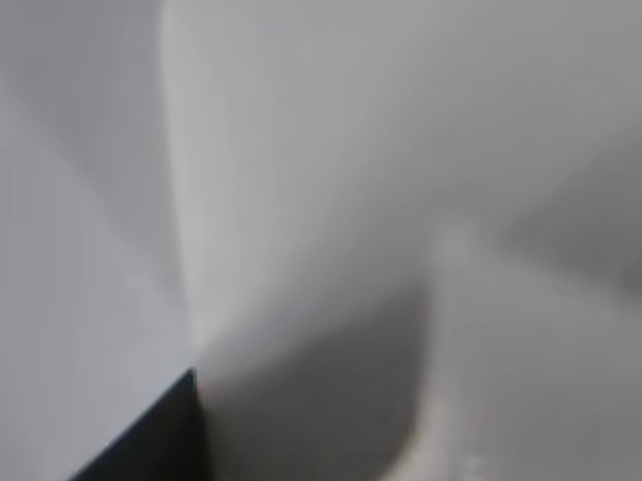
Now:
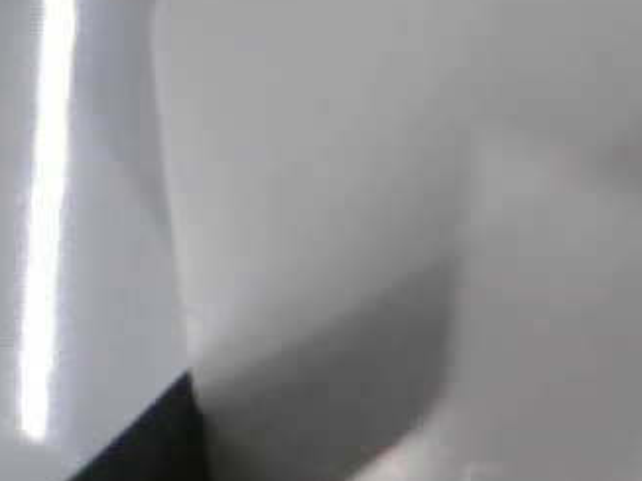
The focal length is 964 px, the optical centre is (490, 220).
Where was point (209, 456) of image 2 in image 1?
on the gripper
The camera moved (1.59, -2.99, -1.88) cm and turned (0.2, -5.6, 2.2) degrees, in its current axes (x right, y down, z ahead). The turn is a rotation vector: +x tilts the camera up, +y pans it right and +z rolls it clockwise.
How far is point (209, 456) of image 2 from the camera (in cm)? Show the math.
Match in image 1: it moves with the camera, so can't triangulate
Estimated depth ≈ 10.1 cm
